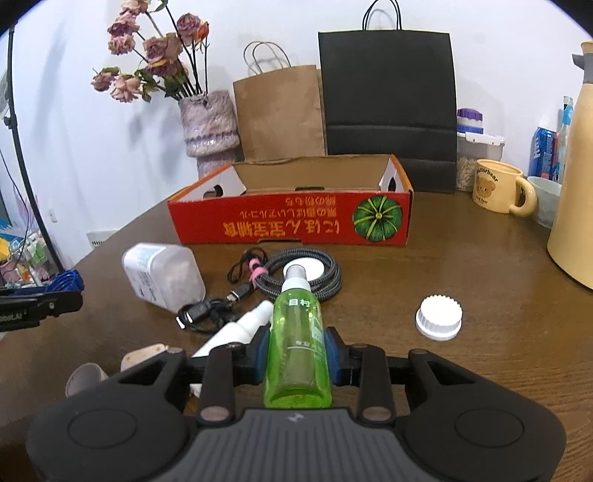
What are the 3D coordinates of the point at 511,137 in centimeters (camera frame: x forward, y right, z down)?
(45.1, 50.6, -30.8)

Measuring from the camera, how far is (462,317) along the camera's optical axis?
214 millimetres

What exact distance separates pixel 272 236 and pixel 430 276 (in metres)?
0.201

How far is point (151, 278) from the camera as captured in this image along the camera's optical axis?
0.773ft

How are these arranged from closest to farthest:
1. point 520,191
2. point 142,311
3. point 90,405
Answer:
point 90,405 → point 142,311 → point 520,191

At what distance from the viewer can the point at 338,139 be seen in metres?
0.488

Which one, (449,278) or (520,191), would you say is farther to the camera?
(520,191)

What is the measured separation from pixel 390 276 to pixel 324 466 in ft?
0.837

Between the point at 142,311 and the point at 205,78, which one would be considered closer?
the point at 142,311

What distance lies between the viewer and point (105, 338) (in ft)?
0.777

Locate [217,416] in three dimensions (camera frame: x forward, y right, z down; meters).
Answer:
(0.055, -0.018, 0.034)

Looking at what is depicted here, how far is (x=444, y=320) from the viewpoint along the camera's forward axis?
0.643 feet

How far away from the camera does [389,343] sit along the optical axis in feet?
0.674

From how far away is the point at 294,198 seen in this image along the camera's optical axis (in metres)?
0.317

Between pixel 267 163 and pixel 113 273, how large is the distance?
0.356 metres

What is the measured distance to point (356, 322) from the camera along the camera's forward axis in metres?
0.231

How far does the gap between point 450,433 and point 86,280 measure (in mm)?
483
